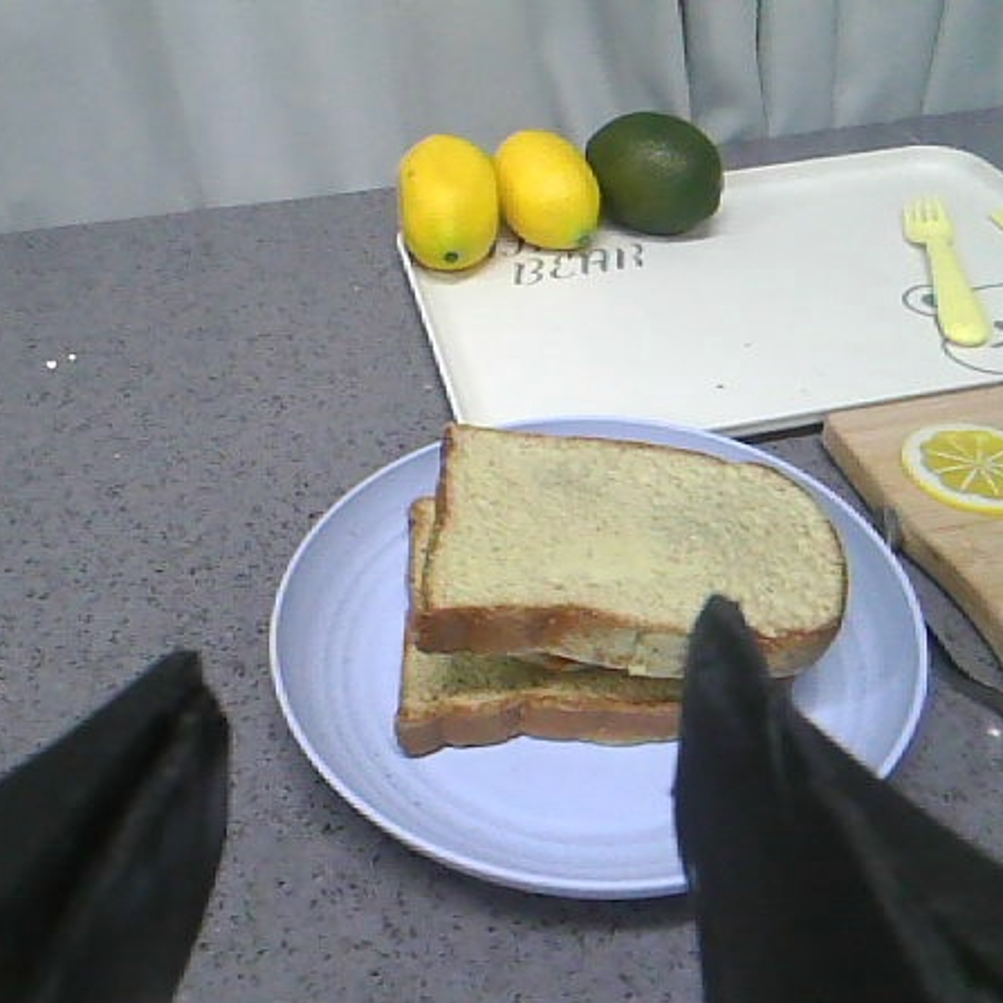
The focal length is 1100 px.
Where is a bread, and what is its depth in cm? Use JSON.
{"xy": [577, 548], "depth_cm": 36.9}
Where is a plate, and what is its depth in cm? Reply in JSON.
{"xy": [568, 820], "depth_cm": 35.4}
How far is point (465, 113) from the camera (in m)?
0.747
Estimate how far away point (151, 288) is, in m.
0.668
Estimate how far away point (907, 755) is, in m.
0.367
